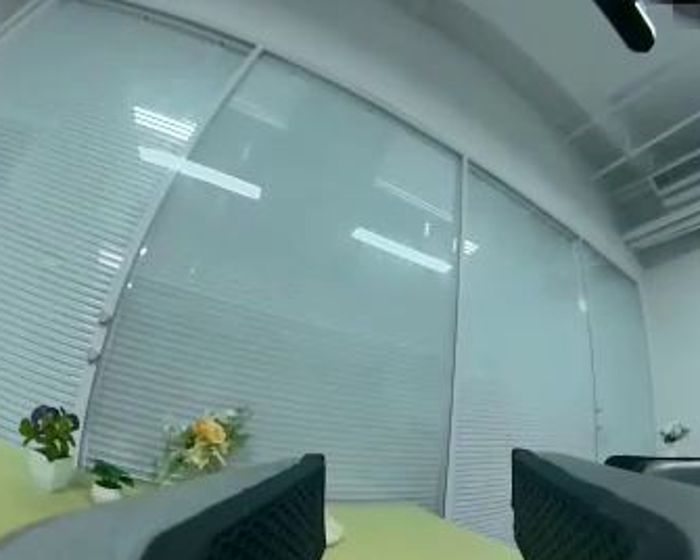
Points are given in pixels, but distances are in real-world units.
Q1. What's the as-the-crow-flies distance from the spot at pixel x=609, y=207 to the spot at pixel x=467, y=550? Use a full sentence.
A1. The segment joining the spot at pixel x=609, y=207 and the spot at pixel x=467, y=550 has a length of 2919 mm.

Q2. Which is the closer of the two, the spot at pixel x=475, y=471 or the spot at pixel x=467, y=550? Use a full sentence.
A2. Comparing the spot at pixel x=475, y=471 and the spot at pixel x=467, y=550, the smaller distance from the camera belongs to the spot at pixel x=467, y=550.

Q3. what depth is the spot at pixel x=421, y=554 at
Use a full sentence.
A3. The photo places the spot at pixel x=421, y=554 at a depth of 482 mm.

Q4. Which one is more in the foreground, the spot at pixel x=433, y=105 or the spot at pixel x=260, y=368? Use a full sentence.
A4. Depth-wise, of the spot at pixel x=433, y=105 and the spot at pixel x=260, y=368, the nearer is the spot at pixel x=260, y=368.

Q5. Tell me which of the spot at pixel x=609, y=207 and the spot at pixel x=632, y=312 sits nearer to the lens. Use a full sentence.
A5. Between the spot at pixel x=632, y=312 and the spot at pixel x=609, y=207, the nearer to the camera turns out to be the spot at pixel x=632, y=312.

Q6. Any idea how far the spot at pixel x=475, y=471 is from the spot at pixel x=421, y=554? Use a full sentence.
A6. The distance from the spot at pixel x=475, y=471 to the spot at pixel x=421, y=554 is 588 mm.

